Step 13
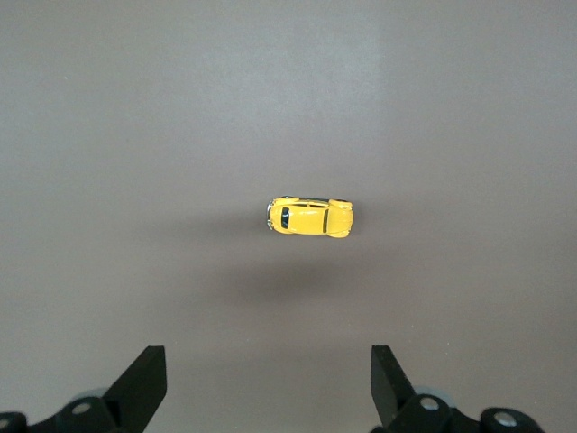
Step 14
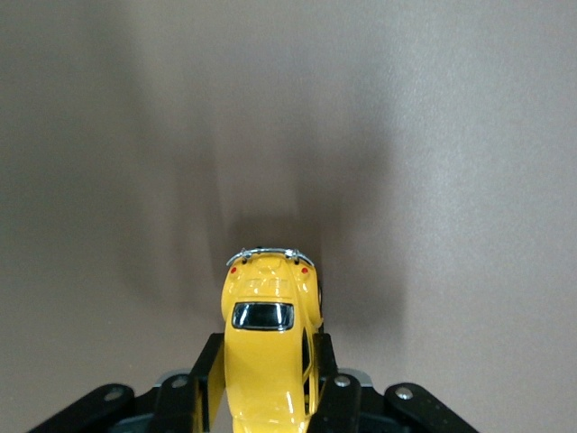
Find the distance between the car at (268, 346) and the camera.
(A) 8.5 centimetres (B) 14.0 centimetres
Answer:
B
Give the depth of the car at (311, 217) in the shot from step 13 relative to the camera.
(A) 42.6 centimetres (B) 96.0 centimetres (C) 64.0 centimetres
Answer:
A
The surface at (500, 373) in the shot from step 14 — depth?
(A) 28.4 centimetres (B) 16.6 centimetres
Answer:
B
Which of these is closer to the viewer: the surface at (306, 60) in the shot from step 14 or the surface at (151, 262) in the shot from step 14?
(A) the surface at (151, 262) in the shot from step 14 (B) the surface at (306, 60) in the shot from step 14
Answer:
B
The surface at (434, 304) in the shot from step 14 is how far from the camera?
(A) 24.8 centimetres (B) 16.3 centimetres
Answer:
B
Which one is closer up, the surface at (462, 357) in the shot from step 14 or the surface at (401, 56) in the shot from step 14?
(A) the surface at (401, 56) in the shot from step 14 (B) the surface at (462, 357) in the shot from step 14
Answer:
A
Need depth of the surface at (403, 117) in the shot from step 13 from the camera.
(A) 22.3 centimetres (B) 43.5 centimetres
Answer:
B
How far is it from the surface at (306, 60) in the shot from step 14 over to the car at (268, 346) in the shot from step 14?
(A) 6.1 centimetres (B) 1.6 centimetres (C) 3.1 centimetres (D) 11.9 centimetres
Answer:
D
